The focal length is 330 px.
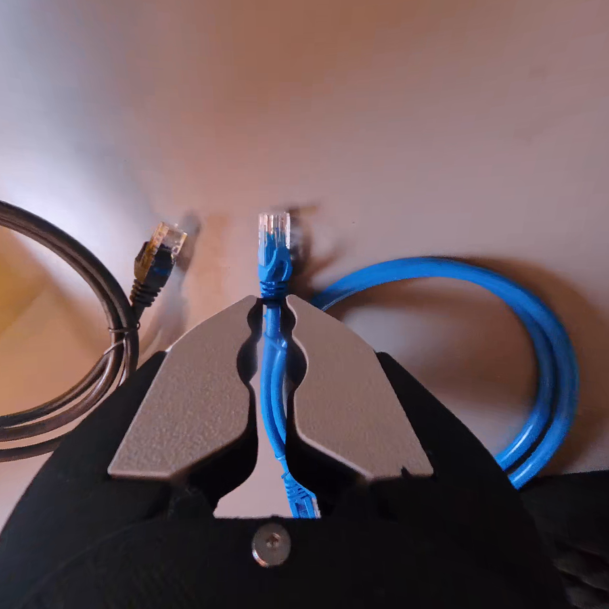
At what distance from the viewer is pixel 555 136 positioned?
0.124 meters

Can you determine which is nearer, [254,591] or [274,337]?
[254,591]

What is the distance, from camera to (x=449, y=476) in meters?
0.065

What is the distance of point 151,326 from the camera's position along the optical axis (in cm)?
16.5

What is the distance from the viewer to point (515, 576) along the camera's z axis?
0.167ft

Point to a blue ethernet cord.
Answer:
(540, 354)

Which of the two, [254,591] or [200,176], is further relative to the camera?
[200,176]

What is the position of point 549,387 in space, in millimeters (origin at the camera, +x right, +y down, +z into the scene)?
(101, 36, 146)

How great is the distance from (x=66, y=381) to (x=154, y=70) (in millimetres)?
174

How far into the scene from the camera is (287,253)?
0.135 meters

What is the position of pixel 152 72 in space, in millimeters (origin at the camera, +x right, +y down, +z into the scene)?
(-62, -92, 130)

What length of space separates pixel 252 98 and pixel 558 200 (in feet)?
0.390

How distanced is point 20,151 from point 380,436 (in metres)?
0.196

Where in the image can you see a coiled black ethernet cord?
[100,277]

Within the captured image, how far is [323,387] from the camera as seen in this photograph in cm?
8.4

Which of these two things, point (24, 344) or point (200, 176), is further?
point (24, 344)

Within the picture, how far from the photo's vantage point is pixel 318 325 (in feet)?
0.353

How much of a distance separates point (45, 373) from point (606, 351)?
11.22 inches

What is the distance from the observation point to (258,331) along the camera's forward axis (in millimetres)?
118
